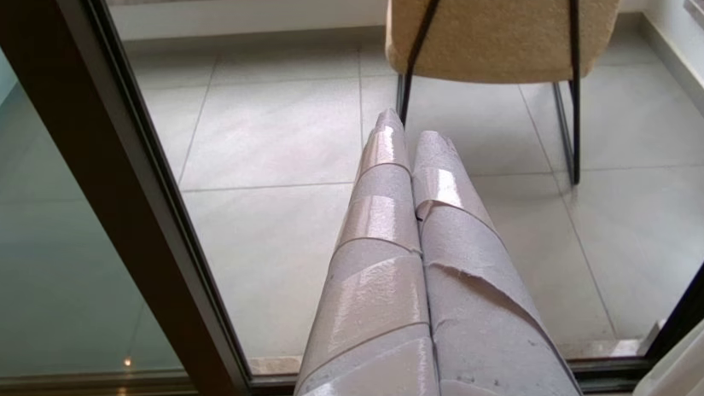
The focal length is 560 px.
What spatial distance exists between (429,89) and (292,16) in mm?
648

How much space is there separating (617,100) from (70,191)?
1.851 m

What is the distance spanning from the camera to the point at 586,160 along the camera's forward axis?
5.805 feet

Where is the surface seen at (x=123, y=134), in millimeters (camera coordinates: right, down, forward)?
(-279, -77, 686)

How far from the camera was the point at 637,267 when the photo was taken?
1.459 m

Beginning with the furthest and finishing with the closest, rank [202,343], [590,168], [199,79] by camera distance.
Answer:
[199,79] > [590,168] > [202,343]

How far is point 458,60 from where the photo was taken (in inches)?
57.21

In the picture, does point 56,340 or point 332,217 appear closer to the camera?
point 56,340

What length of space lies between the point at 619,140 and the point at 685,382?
3.659 feet

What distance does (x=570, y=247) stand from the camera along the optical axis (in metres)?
1.519

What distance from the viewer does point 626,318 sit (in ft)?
4.430

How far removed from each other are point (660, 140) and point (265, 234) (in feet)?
4.324

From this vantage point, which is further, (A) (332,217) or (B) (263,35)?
(B) (263,35)

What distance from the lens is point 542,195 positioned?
1.666 meters

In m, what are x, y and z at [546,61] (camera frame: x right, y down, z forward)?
(0.505, -0.351, 1.430)

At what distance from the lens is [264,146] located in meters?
1.889

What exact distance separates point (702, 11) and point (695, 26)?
9.4 cm

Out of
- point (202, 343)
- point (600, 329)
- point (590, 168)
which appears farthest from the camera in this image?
point (590, 168)

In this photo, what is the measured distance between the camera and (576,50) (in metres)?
1.389

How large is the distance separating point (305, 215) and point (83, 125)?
3.356 feet

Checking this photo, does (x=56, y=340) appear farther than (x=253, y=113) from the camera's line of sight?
No

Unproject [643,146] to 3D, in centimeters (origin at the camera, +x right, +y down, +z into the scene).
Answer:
(96.0, -16.8, 180.0)

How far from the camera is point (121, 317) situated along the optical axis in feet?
3.198
